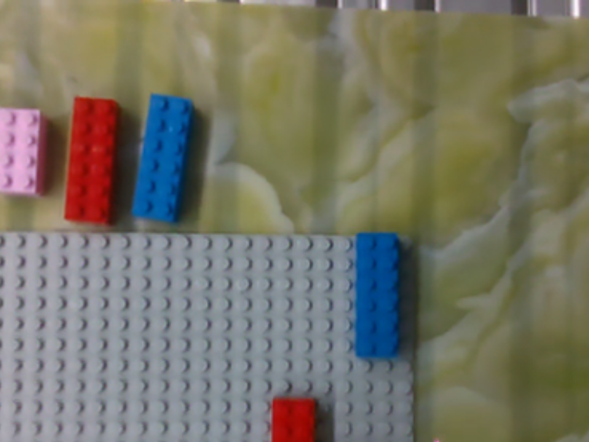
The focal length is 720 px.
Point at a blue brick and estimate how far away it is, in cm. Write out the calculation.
Pixel: (379, 246)
Endpoints: (377, 233), (377, 356)
Apparent span = 356 - 233 = 123 px
True span ≈ 4.7 cm
Distance = focal length · true span / apparent span = 720 · 4.7 / 123 = 27.5 cm
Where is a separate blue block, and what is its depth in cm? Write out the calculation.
Pixel: (168, 120)
Endpoints: (154, 218), (174, 97)
Apparent span = √((174 - 154)² + (218 - 97)²) = 123 px
True span ≈ 4.7 cm
Distance = focal length · true span / apparent span = 720 · 4.7 / 123 = 27.5 cm
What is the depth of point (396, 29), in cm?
29.2
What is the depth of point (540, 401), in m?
0.285
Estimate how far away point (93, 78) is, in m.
0.287
